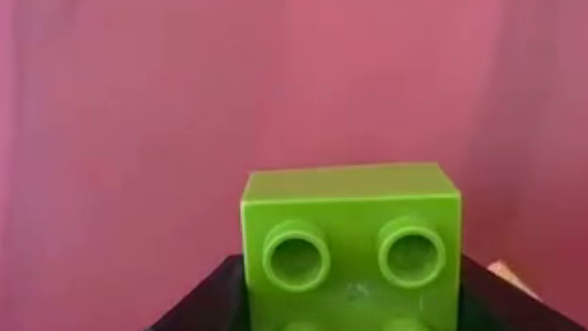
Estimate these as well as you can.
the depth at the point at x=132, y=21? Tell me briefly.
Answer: 12.9 centimetres, roughly.
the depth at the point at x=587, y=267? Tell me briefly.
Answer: 13.3 centimetres, roughly.
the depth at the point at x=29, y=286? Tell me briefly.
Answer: 13.7 centimetres, roughly.
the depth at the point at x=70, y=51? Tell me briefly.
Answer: 13.0 centimetres, roughly.
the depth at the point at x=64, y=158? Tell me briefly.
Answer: 13.3 centimetres, roughly.
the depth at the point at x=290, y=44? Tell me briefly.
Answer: 12.9 centimetres, roughly.
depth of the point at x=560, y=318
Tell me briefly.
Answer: The camera is 7.9 centimetres from the point at x=560, y=318.
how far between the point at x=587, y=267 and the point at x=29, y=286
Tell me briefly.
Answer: It comes to 12.5 centimetres.
